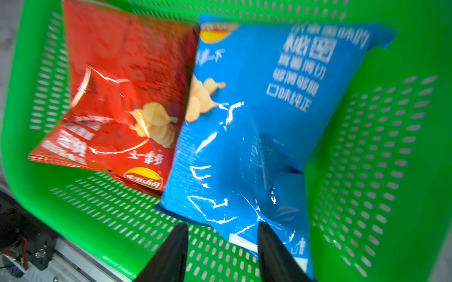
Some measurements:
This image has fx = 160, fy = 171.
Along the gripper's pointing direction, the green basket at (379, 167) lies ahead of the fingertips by 30 mm.
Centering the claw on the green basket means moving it 110 mm to the right and 21 mm up.
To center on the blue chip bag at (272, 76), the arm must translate right.
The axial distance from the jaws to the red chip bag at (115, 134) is 89 mm.
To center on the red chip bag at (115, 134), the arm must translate left.
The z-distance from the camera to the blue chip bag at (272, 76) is 115 mm.
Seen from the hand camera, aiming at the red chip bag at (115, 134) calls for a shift up.
